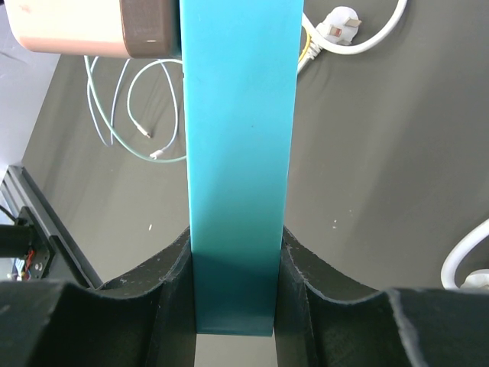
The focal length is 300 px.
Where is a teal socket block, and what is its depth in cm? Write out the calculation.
Location: (237, 153)
Edge pixels: (187, 168), (288, 168)
Apparent span = 288 - 187 = 101 px
Physical span ≈ 3.0 cm
Distance from the camera = focal length · physical span / apparent span = 300 · 3.0 / 101 = 8.9 cm
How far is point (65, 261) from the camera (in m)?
0.50
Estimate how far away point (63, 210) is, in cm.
55.1
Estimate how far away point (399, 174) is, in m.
0.23
